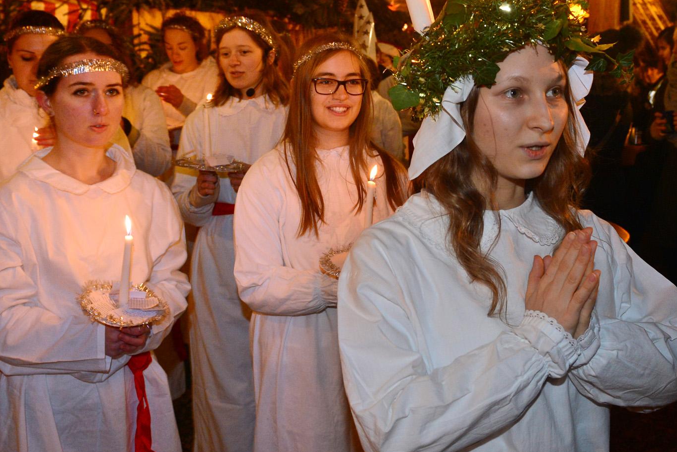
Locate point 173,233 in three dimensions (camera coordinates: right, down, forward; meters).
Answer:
(-0.71, 0.03, 3.18)

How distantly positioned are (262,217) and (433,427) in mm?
1804

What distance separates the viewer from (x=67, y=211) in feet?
9.43

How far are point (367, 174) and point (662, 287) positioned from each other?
5.42 ft

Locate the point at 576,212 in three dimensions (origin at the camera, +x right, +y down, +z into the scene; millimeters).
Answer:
(694, -41, 2154)

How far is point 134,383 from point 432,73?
1.85 m

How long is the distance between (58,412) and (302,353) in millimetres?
1040

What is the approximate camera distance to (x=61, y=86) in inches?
117

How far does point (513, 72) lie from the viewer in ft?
6.13

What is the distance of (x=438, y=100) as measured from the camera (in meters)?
1.88

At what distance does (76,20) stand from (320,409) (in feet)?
21.4

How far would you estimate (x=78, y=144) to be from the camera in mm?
2977

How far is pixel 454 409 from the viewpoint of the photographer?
5.46 feet

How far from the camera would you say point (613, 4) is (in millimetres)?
7323

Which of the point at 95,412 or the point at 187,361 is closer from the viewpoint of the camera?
the point at 95,412

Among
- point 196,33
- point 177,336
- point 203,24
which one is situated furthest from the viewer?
point 203,24

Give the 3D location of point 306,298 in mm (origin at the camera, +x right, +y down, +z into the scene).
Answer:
(-133, 301, 3138)

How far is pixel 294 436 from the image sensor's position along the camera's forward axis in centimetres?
333

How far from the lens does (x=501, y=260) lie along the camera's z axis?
1972 mm

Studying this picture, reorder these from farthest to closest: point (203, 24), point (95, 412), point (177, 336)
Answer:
point (203, 24)
point (177, 336)
point (95, 412)

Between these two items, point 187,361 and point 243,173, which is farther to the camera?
point 187,361

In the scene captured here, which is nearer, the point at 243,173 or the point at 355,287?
the point at 355,287

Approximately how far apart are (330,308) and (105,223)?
107 cm
